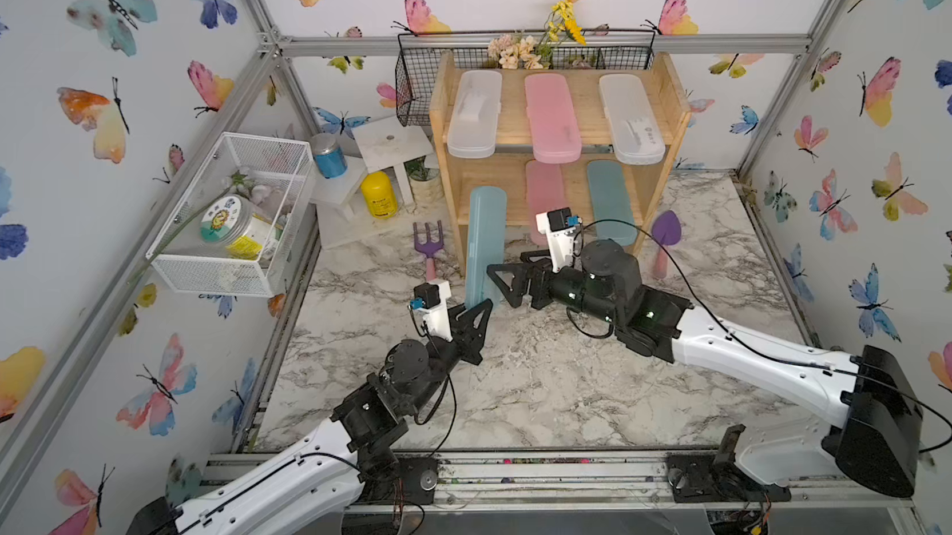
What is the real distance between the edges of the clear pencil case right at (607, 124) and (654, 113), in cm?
7.8
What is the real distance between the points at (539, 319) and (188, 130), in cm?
76.0
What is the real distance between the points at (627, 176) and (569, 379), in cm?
44.2
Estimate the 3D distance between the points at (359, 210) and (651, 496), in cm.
89.1
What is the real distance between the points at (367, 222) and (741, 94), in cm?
100.1
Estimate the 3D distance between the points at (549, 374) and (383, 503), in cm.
36.5
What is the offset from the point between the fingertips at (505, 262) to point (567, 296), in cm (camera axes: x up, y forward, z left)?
-4.1, -8.8, -9.3
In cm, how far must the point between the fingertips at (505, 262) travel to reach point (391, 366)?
24.1
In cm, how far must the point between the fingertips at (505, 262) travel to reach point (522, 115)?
24.5
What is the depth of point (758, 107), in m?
1.103
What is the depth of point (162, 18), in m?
0.692
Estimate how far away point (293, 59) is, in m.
0.994
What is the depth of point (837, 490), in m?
0.753
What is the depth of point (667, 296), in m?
0.574
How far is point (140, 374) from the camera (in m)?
0.650
